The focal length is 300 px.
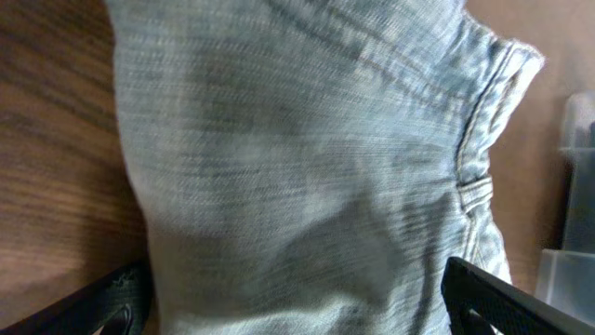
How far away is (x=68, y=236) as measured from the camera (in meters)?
0.088

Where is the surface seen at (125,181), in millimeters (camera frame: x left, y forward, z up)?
(56, 97, -5)

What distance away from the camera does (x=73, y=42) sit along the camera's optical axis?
89 millimetres

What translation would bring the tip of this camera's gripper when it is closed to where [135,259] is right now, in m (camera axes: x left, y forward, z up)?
(0.053, 0.004, 0.004)

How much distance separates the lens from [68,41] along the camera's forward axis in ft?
0.291

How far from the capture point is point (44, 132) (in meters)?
0.085

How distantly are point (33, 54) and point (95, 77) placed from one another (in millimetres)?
15

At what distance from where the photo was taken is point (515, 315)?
2.54 inches

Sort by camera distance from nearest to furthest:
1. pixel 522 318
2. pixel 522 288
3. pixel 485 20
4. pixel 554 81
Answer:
pixel 522 318, pixel 485 20, pixel 522 288, pixel 554 81

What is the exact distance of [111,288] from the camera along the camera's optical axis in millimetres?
76

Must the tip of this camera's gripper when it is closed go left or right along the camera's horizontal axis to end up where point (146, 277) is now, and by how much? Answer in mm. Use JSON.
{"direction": "left", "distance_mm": 46}

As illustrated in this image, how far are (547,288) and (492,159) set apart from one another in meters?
0.142

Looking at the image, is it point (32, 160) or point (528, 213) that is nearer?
point (32, 160)

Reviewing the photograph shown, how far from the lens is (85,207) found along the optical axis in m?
0.091

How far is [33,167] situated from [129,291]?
44 mm

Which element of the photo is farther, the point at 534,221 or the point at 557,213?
the point at 557,213

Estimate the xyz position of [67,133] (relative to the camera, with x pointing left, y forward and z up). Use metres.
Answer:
(0.069, 0.089, 0.010)

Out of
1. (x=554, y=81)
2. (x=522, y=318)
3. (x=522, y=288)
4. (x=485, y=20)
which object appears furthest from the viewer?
(x=554, y=81)

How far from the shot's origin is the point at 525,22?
0.856 ft

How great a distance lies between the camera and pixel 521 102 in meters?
0.256

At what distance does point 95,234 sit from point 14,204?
0.021 metres

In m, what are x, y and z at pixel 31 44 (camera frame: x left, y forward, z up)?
(0.075, 0.084, 0.035)

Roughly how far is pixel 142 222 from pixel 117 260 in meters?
0.013

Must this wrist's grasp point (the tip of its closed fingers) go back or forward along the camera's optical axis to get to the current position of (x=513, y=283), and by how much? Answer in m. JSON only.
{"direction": "forward", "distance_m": 0.155}

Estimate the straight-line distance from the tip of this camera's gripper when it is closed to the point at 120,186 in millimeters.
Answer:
63

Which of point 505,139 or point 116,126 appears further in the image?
point 505,139

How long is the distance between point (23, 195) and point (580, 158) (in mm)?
414
